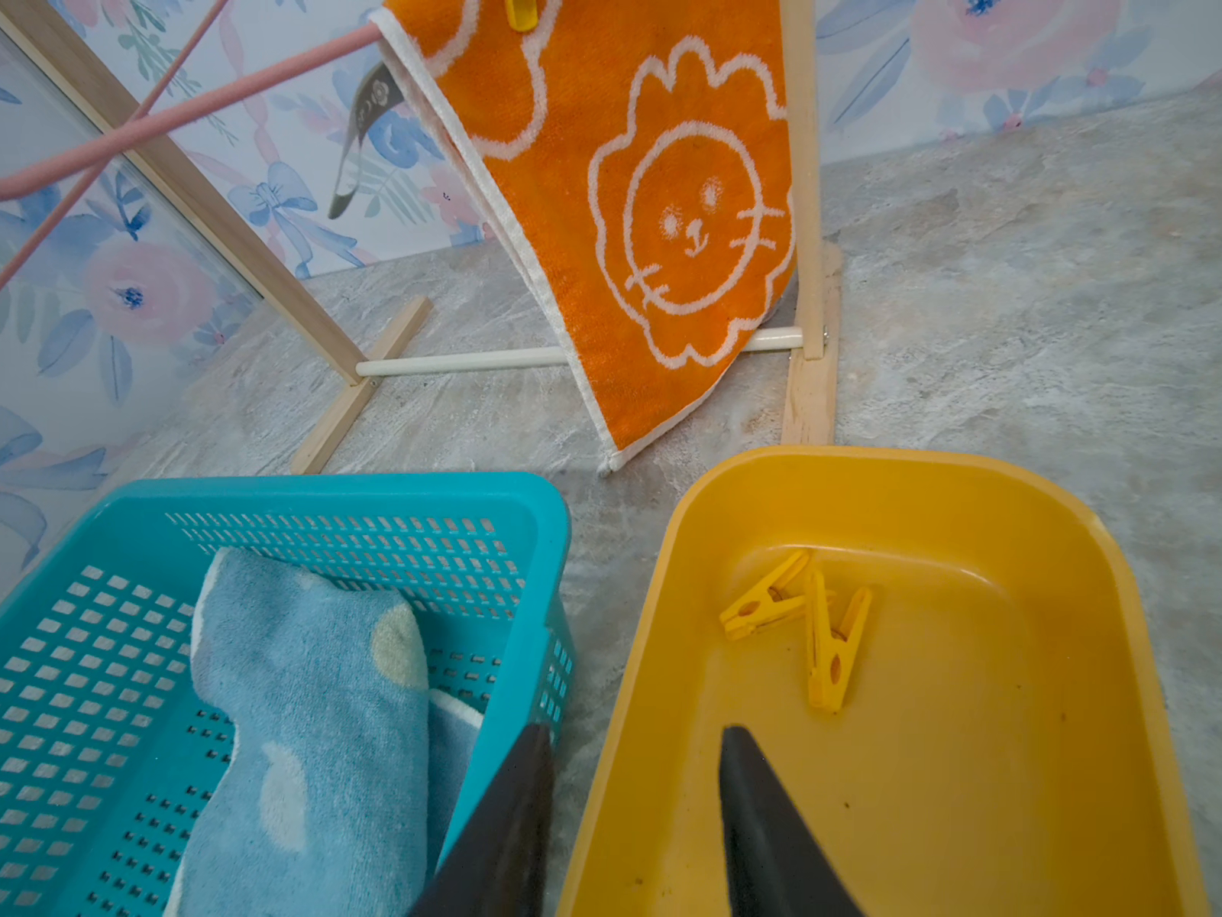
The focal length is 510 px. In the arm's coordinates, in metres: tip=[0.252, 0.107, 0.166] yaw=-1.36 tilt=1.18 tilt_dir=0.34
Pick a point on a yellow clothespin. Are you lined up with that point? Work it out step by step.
Yellow clothespin: pixel (830, 644)
Going straight down, the gripper lands at: (765, 845)
Gap right in the image: about 0.041 m
Gap up in the image: about 0.066 m
Image right, in the arm's axes = (cos(yaw), sin(yaw)) = (cos(-1.36), sin(-1.36)) = (0.209, -0.978)
Image up, in the arm's axes = (-sin(yaw), cos(yaw)) = (0.978, 0.209)
Move = gap right * image right + gap up * image up = 0.041 * (0.209, -0.978) + 0.066 * (0.978, 0.209) = (0.073, -0.026) m
Target = tip + move = (0.252, 0.107) + (0.073, -0.026) = (0.325, 0.081) m
Distance to move = sqrt(0.073^2 + (-0.026)^2) = 0.077 m
Lined up (within 0.02 m)? 0.077 >= 0.02, so no
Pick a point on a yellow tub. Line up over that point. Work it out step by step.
Yellow tub: pixel (988, 791)
Going straight down, the gripper lands at: (765, 845)
Gap right in the image: about 0.088 m
Gap up in the image: about 0.014 m
Image right, in the arm's axes = (cos(yaw), sin(yaw)) = (cos(-1.36), sin(-1.36)) = (0.209, -0.978)
Image up, in the arm's axes = (-sin(yaw), cos(yaw)) = (0.978, 0.209)
Move = gap right * image right + gap up * image up = 0.088 * (0.209, -0.978) + 0.014 * (0.978, 0.209) = (0.032, -0.083) m
Target = tip + move = (0.252, 0.107) + (0.032, -0.083) = (0.284, 0.024) m
Distance to move = sqrt(0.032^2 + (-0.083)^2) = 0.089 m
Lined up already (within 0.02 m)? 0.089 >= 0.02, so no
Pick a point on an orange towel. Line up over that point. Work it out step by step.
Orange towel: pixel (612, 122)
Going straight down, the gripper lands at: (765, 845)
Gap right in the image: about -0.014 m
Gap up in the image: about 0.241 m
Image right, in the arm's axes = (cos(yaw), sin(yaw)) = (cos(-1.36), sin(-1.36)) = (0.209, -0.978)
Image up, in the arm's axes = (-sin(yaw), cos(yaw)) = (0.978, 0.209)
Move = gap right * image right + gap up * image up = -0.014 * (0.209, -0.978) + 0.241 * (0.978, 0.209) = (0.233, 0.064) m
Target = tip + move = (0.252, 0.107) + (0.233, 0.064) = (0.485, 0.171) m
Distance to move = sqrt(0.233^2 + 0.064^2) = 0.242 m
Lined up already (within 0.02 m)? 0.242 >= 0.02, so no
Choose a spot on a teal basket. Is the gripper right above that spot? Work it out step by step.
Teal basket: pixel (87, 743)
Going straight down, the gripper lands at: (765, 845)
Gap right in the image: about -0.397 m
Gap up in the image: about 0.051 m
Image right, in the arm's axes = (cos(yaw), sin(yaw)) = (cos(-1.36), sin(-1.36)) = (0.209, -0.978)
Image up, in the arm's axes = (-sin(yaw), cos(yaw)) = (0.978, 0.209)
Move = gap right * image right + gap up * image up = -0.397 * (0.209, -0.978) + 0.051 * (0.978, 0.209) = (-0.033, 0.399) m
Target = tip + move = (0.252, 0.107) + (-0.033, 0.399) = (0.219, 0.506) m
Distance to move = sqrt((-0.033)^2 + 0.399^2) = 0.400 m
Lined up (within 0.02 m)? 0.400 >= 0.02, so no
